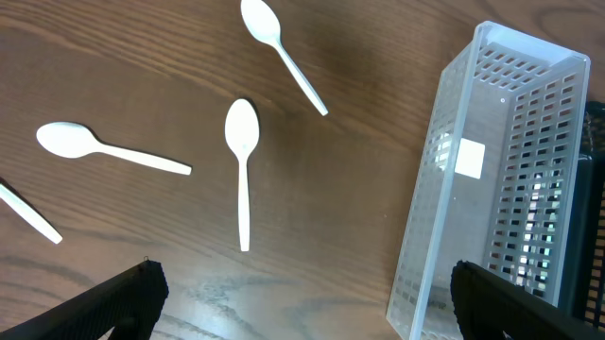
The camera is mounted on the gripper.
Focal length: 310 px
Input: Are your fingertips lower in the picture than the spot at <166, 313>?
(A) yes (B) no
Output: B
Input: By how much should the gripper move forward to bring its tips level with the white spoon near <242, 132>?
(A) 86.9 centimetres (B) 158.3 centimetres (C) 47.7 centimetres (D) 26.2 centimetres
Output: D
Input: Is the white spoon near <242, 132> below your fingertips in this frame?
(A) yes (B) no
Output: B
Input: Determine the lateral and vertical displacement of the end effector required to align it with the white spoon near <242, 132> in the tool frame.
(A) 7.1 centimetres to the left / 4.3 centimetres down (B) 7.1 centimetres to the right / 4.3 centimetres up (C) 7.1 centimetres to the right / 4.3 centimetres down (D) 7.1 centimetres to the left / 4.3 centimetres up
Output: A
